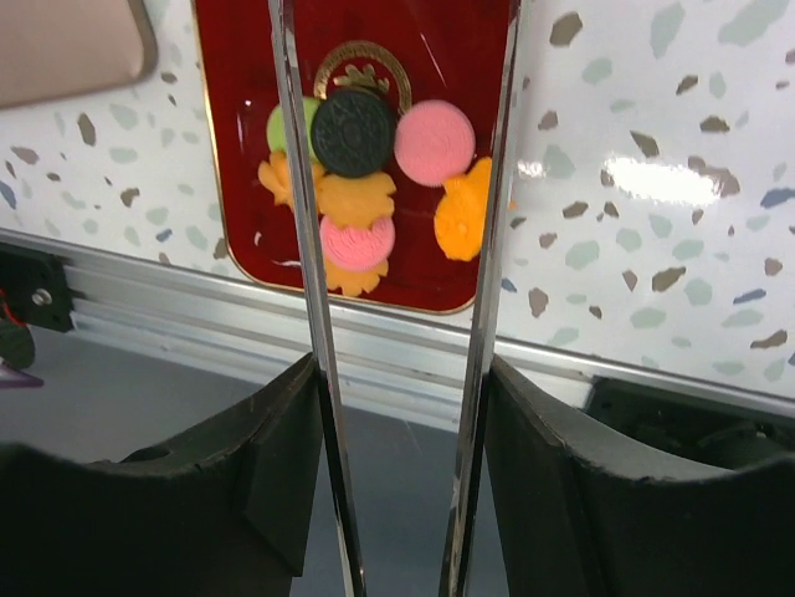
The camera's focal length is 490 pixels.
<question>To come in line with the gripper, should the black cookie be moved right or left in this photo?</question>
<answer>Right</answer>
<question>The red tray at pixel x=449, y=42: move left or right to align with the gripper?</question>
<answer>Left</answer>
